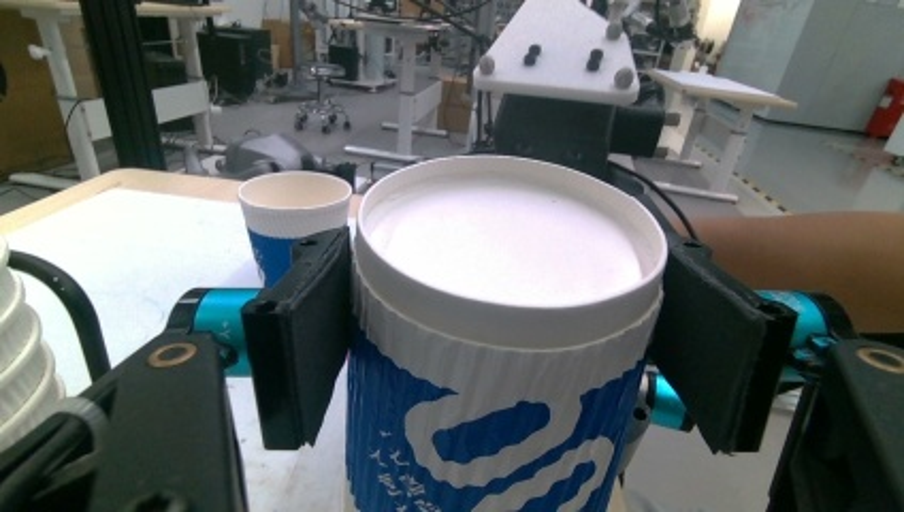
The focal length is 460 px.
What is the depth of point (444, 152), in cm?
310.9
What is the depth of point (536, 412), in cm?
7.2
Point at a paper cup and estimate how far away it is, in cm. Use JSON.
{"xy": [299, 212], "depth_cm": 30.8}
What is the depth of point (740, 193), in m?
2.900
